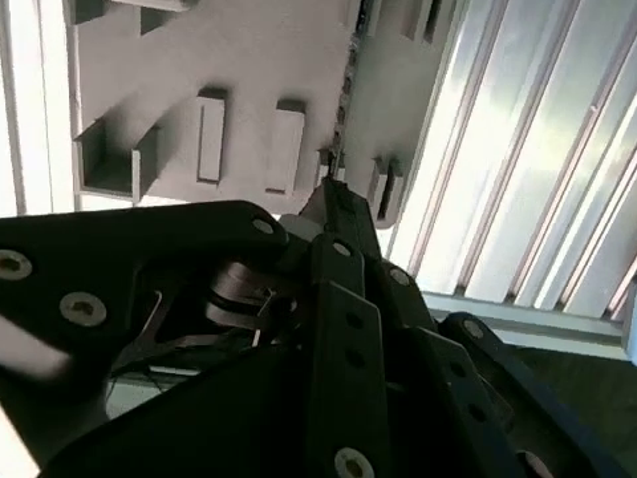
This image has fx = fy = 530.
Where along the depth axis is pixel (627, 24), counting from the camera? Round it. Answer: The depth is 30 cm.
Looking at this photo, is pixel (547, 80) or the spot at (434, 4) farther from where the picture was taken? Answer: Pixel (547, 80), by depth.
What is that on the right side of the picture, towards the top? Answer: A shiny, ribbed metallic surface
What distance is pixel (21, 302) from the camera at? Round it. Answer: Pixel (21, 302) sits about 7 cm away.
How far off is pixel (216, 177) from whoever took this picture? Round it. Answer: It's 33 cm away.
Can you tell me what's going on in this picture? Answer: A black robot gripper reaches over a grey panel with raised rectangular slots and brackets, next to a shiny ribbed metallic surface.
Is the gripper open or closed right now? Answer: The gripper looks closed, with its fingers brought together at the tips.
